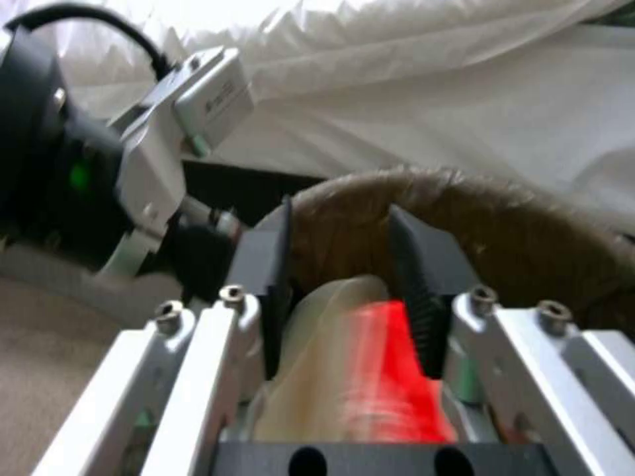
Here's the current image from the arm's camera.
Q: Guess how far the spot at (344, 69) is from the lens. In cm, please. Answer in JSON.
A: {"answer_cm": 42.7}
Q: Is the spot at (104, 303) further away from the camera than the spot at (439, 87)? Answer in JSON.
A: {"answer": true}
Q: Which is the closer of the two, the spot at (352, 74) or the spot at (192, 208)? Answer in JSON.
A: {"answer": "spot at (192, 208)"}
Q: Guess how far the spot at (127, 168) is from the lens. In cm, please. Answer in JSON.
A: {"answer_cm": 13.2}
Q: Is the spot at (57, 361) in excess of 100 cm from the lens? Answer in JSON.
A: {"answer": false}
